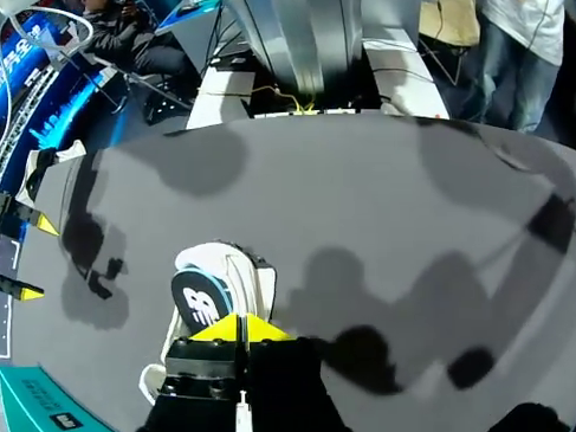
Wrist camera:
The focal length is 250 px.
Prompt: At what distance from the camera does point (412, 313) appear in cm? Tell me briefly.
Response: Estimated at 26.2cm.

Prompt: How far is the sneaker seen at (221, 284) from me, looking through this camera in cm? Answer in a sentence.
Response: I'd say 21.2cm.

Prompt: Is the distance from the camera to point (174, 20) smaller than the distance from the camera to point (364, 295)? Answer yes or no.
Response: No

